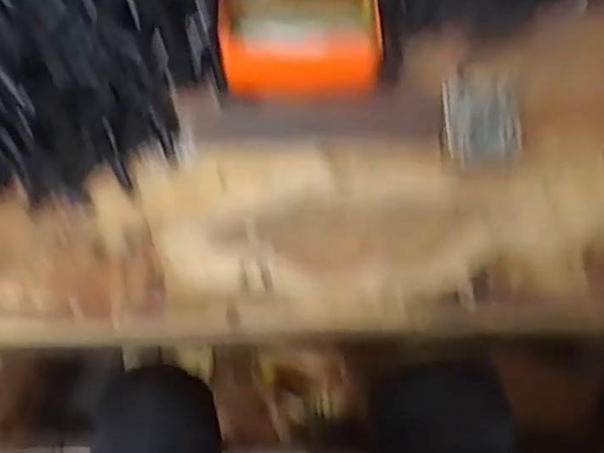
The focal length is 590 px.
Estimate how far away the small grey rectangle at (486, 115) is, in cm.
51.7
